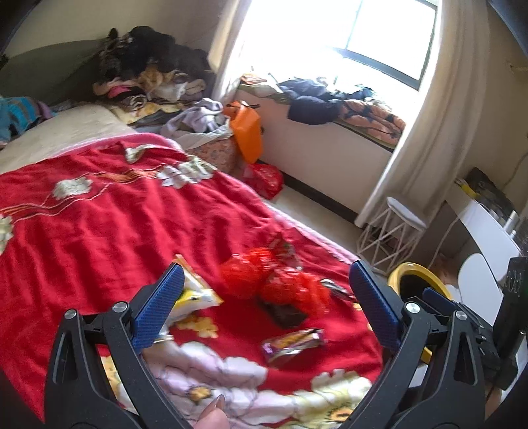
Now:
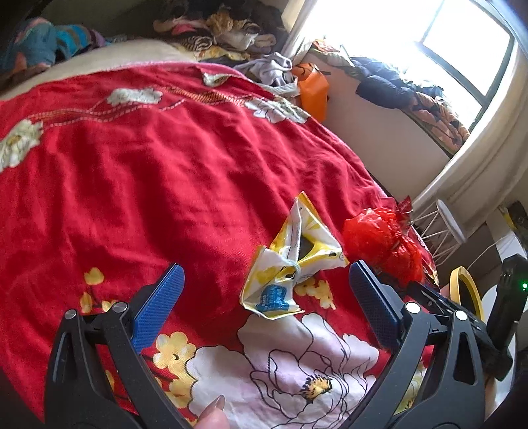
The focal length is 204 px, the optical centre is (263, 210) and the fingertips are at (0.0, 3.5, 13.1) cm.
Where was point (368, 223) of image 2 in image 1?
[229, 268]
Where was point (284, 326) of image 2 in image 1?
[169, 349]
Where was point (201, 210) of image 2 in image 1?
[114, 279]
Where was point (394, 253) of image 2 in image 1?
[266, 285]
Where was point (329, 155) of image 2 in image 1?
[220, 208]
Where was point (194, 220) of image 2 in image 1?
[110, 287]
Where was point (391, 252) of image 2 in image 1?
[264, 285]
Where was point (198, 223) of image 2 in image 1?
[112, 289]
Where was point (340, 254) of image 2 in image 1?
[203, 297]
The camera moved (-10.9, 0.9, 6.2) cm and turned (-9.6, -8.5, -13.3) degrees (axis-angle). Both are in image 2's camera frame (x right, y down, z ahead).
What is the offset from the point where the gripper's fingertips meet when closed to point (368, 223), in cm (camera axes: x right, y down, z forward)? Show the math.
In image 1: (229, 268)
Lens distortion: too large to triangulate
Depth by eye: about 17.8 cm
Right of the camera: about 10.1 cm
Down from the camera: about 1.3 cm
Offset = (right, down, depth) - fingertips = (10.1, 1.3, 17.8) - (0.0, 3.5, 13.1) = (10.1, -2.2, 4.7) cm
Between the fingers? no
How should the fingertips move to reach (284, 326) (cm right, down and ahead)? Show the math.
In image 1: (169, 349)
Lens distortion: too large to triangulate
Depth by eye: about 11.7 cm
Right of the camera: about 1.4 cm
Down from the camera: about 7.5 cm
Offset = (right, down, depth) - fingertips = (1.4, 7.5, 11.7) - (0.0, 3.5, 13.1) = (1.4, 4.0, -1.4) cm
Between the fingers? no
